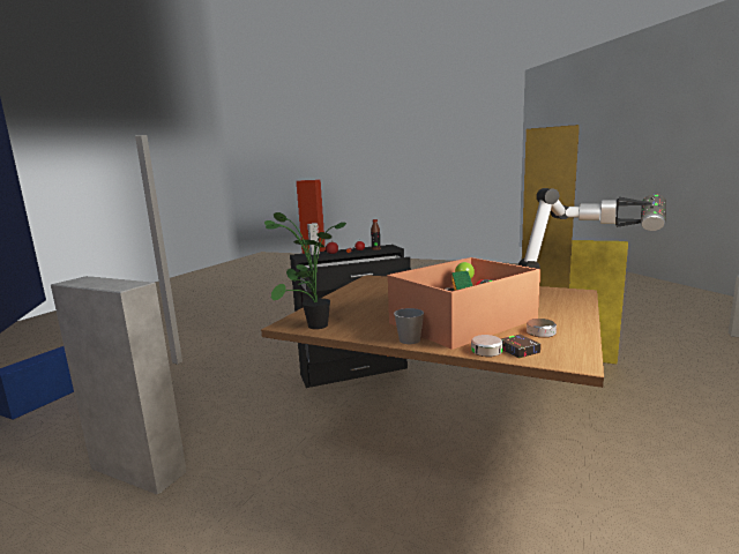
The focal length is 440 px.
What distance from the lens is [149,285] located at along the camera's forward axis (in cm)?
170.9

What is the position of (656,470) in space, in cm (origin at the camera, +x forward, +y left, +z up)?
(181.3, -117.4, -79.1)

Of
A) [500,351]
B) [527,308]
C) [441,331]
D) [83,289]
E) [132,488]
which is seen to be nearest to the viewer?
[500,351]

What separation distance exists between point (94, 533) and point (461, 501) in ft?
4.47

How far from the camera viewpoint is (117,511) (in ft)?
5.66

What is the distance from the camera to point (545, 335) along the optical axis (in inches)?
52.00

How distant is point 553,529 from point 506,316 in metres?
0.80

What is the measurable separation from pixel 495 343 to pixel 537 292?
1.153 feet

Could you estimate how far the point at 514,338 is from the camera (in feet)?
4.12

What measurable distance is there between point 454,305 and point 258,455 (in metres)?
1.31

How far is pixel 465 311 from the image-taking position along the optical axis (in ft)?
4.20

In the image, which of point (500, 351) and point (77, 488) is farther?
point (77, 488)

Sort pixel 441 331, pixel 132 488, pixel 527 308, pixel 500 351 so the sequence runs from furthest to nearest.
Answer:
pixel 132 488 > pixel 527 308 > pixel 441 331 > pixel 500 351

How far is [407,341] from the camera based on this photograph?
52.11 inches

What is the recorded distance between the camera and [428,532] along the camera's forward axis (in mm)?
1557

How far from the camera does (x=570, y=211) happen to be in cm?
177.0

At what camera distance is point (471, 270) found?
5.083 feet

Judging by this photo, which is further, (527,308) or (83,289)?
(83,289)

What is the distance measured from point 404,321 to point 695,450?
1.58 metres

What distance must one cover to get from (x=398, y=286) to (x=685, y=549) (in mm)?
1266

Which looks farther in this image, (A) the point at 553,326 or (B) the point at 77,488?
(B) the point at 77,488

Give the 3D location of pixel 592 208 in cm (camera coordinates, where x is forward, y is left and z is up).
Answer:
(172.2, -86.8, 26.7)

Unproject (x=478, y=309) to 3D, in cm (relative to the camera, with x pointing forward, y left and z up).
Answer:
(131.0, -32.3, -9.7)
